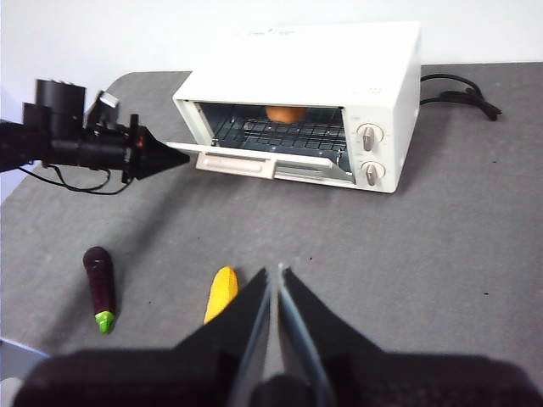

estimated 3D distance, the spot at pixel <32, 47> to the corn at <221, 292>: 112 centimeters
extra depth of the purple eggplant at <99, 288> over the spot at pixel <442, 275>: 9 centimeters
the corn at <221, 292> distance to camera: 57 centimeters
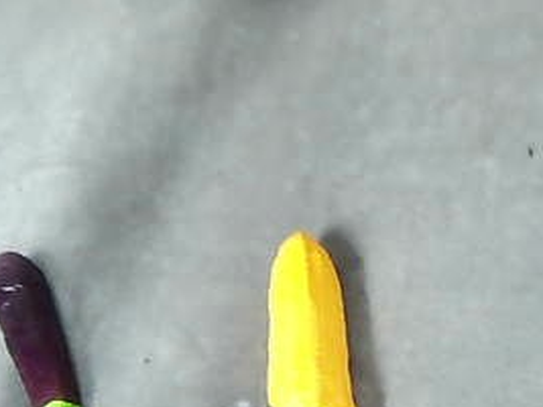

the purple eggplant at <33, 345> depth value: 63 centimeters
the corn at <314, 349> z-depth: 48 centimeters
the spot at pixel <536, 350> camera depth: 45 centimeters
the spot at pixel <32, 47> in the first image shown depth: 120 centimeters
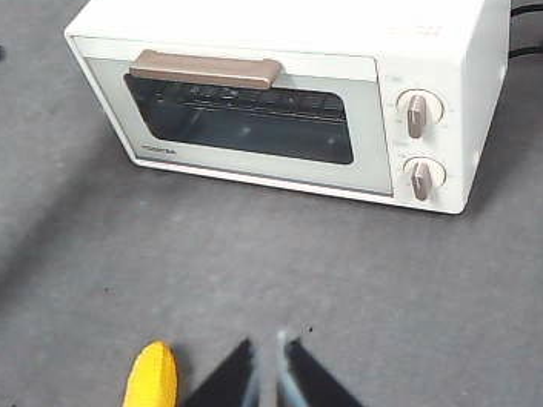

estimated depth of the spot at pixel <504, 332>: 58 centimeters
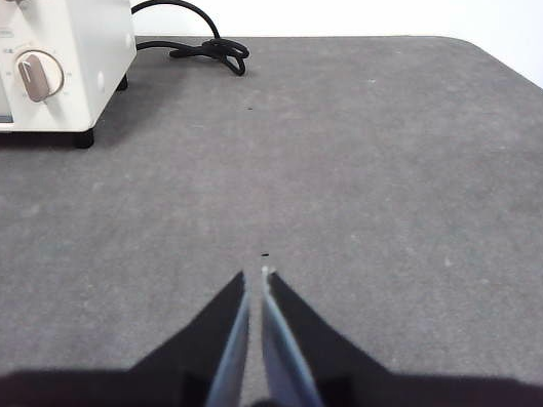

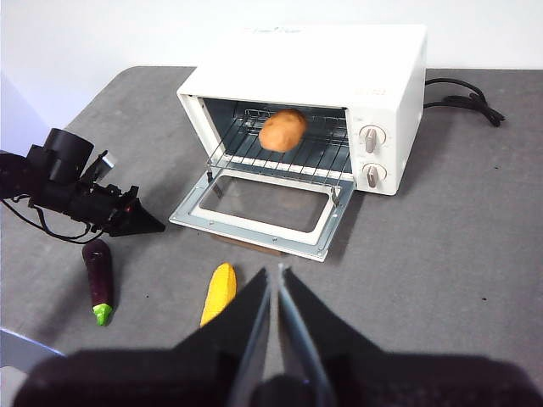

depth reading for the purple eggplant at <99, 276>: 64 centimeters
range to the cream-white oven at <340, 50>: 60 centimeters
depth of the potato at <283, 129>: 61 centimeters
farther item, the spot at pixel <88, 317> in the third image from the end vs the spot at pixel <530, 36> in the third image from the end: the spot at pixel <530, 36> in the third image from the end
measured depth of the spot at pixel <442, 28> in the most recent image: 78 centimeters
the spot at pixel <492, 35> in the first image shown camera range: 77 centimeters
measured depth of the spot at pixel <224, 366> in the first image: 6 centimeters
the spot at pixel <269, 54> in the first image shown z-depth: 64 centimeters
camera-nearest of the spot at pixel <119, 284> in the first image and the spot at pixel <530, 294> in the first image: the spot at pixel <530, 294> in the first image
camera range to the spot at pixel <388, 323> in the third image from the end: 60 centimeters
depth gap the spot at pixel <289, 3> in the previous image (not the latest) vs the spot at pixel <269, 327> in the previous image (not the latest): 63 centimeters
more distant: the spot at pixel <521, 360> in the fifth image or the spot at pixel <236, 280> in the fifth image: the spot at pixel <236, 280> in the fifth image
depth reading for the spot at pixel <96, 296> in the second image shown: 65 centimeters
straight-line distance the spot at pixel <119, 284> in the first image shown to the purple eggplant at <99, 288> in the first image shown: 4 centimeters
